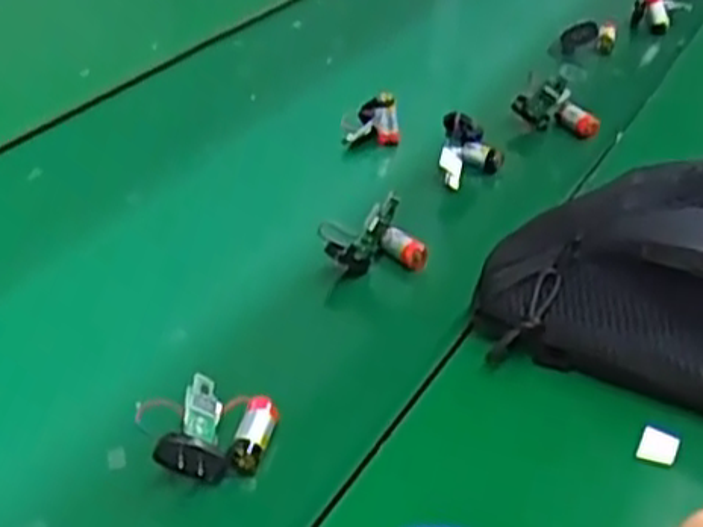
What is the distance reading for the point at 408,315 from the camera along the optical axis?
0.581m

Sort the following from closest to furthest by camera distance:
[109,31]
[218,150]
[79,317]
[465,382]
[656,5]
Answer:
1. [465,382]
2. [79,317]
3. [218,150]
4. [656,5]
5. [109,31]

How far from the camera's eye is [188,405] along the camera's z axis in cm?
43.7

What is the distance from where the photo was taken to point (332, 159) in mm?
710

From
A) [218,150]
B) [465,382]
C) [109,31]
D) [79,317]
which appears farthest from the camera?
[109,31]

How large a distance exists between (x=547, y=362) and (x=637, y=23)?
0.555m

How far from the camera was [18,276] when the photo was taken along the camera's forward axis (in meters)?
0.592

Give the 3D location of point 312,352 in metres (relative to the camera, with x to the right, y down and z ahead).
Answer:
(-0.024, 0.055, 0.588)

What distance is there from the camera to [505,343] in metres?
0.487

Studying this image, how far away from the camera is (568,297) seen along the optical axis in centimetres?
48.5

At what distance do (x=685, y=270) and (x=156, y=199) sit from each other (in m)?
0.361

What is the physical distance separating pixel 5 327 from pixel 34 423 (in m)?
0.090

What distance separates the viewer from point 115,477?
432 millimetres

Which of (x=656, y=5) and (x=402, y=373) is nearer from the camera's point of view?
(x=402, y=373)

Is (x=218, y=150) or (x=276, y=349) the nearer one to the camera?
(x=276, y=349)

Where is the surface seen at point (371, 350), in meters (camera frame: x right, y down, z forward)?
(0.013, 0.054, 0.585)

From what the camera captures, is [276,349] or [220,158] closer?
[276,349]

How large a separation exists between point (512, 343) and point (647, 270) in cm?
7.6

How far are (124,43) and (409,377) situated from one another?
716mm

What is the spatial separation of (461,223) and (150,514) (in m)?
0.382

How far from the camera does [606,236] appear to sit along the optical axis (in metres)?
0.481

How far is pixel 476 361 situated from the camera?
19.49 inches

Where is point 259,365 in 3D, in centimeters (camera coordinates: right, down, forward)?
(-5.8, 6.4, 59.4)
